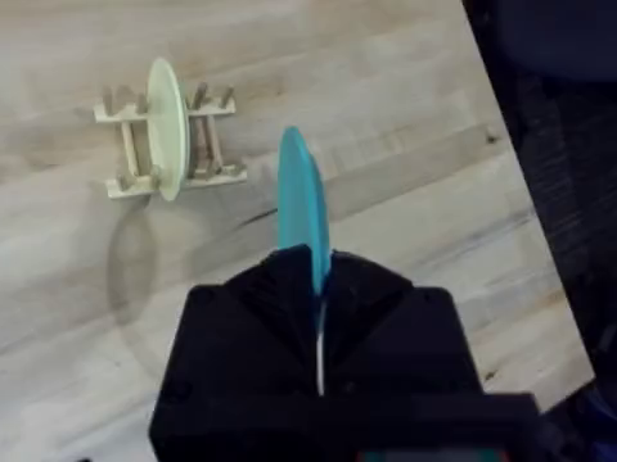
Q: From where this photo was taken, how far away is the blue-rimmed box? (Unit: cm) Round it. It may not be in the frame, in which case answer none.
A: none
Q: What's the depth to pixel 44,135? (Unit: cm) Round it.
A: 41 centimeters
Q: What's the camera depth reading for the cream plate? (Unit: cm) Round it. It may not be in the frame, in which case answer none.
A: 38 centimeters
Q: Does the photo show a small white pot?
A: no
